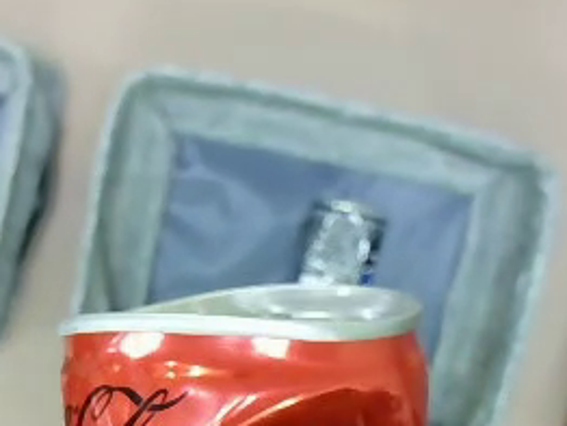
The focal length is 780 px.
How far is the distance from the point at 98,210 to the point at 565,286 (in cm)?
33.8

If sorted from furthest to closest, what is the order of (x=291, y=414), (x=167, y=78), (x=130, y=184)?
(x=130, y=184), (x=167, y=78), (x=291, y=414)

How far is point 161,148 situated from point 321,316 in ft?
1.519

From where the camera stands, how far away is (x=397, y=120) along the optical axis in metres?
0.484

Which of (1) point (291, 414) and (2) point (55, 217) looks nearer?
(1) point (291, 414)

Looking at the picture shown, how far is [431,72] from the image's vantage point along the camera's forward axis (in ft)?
1.854

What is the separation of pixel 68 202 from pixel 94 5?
14.8 cm

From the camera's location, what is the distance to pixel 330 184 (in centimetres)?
56.0

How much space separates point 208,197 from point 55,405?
19.6 cm

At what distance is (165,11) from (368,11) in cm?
14.6

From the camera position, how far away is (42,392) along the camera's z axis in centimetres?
57.2

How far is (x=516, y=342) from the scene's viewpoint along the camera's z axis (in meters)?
0.490

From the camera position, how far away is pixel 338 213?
0.517 m

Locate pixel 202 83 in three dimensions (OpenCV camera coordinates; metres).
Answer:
(-0.049, -0.080, 0.483)

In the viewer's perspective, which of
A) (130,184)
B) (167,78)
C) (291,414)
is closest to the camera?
(291,414)

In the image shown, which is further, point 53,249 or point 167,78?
point 53,249

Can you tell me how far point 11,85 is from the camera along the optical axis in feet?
1.828

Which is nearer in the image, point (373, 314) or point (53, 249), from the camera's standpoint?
point (373, 314)

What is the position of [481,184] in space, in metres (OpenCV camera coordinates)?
(0.140, -0.022, 0.552)

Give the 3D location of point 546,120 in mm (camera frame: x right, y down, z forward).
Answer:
(193, -72, 564)

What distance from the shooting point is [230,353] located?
0.099m

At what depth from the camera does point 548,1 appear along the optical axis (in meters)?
0.563
